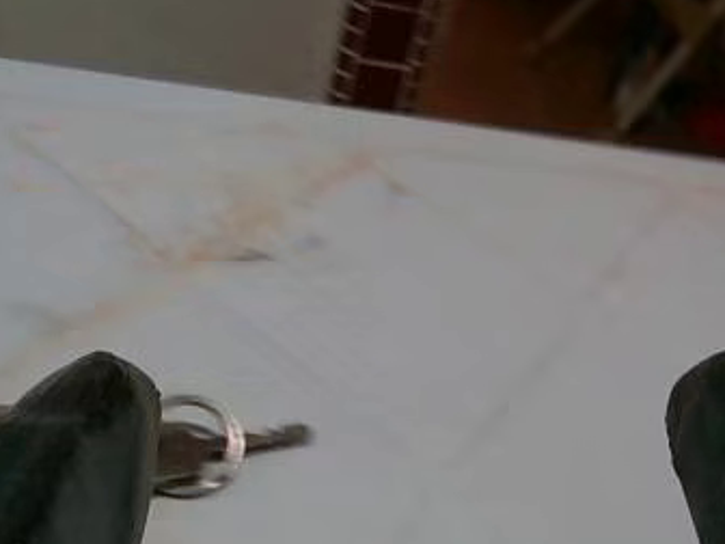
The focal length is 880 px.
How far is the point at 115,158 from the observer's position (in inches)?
12.21

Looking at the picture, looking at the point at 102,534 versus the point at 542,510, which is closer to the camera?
the point at 102,534

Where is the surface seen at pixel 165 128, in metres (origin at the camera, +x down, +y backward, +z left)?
(-0.053, -0.333, 0.074)

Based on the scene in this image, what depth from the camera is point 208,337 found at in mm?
248

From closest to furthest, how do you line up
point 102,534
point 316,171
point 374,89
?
point 102,534 → point 316,171 → point 374,89

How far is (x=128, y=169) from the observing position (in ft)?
1.007

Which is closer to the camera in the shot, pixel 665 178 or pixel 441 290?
pixel 441 290

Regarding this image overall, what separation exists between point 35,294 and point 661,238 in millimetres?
235

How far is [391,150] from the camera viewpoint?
357mm

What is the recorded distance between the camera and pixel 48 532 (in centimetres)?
6.6

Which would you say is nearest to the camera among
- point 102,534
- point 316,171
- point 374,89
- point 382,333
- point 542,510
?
point 102,534

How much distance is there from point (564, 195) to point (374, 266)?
10.6cm

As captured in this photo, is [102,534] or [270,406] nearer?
[102,534]

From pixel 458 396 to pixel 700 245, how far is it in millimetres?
153

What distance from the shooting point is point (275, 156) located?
334mm

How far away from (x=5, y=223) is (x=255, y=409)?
0.104 m

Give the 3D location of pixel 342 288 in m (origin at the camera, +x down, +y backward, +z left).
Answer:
(0.005, -0.279, 0.007)

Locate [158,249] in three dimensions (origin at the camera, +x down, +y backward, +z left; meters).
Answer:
(-0.007, -0.275, 0.064)

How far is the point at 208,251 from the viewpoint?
27.9 centimetres

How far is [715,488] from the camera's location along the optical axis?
8.8 cm

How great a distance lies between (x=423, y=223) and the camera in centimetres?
31.9

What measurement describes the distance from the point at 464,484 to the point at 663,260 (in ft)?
0.505

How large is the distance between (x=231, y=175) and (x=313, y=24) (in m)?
0.457
